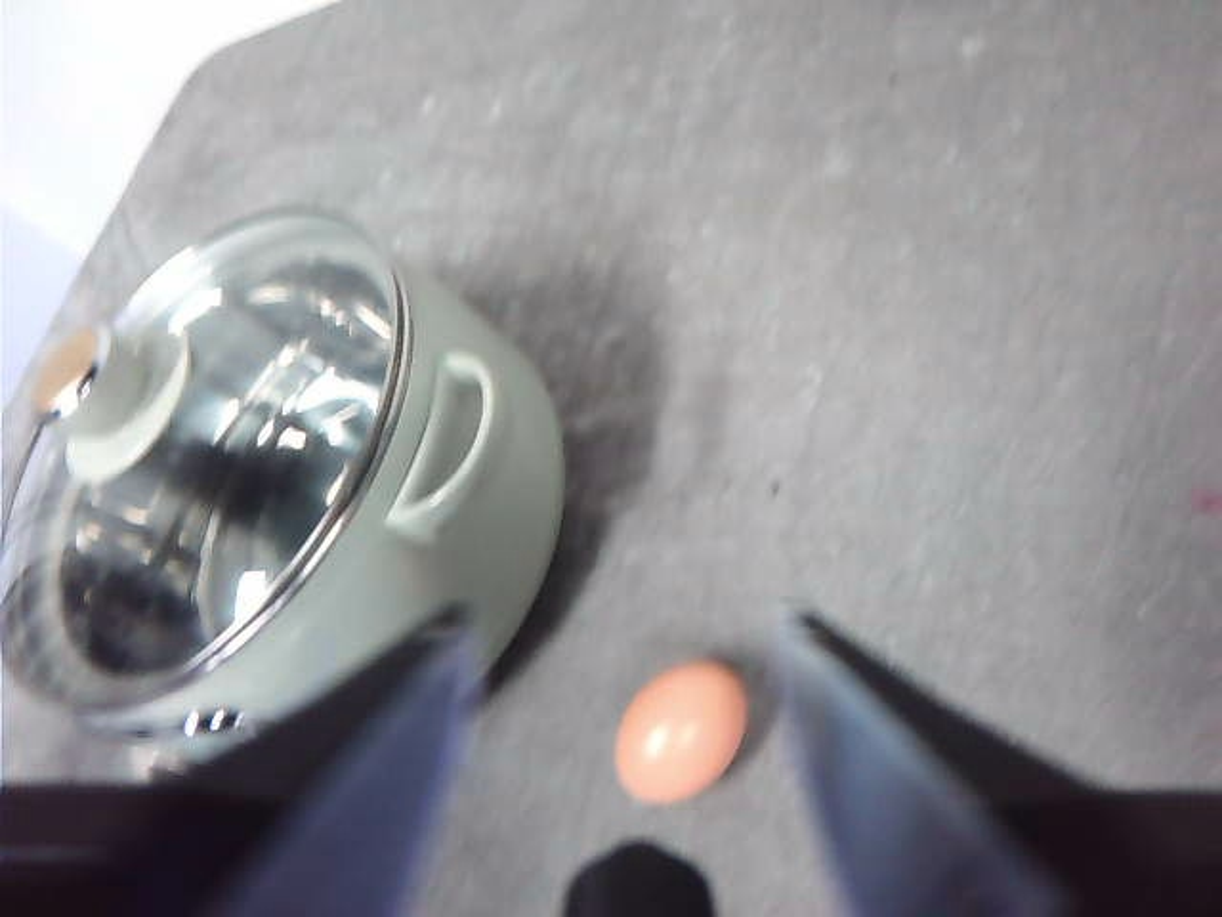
grip width for the egg seen at x=680, y=734 ... 44 mm
length (the egg seen at x=680, y=734) ... 61 mm
dist the pot seen at x=298, y=457 to the egg seen at x=680, y=734 ... 263 mm
the lid depth ... 443 mm
the egg seen at x=680, y=734 camera distance ... 322 mm
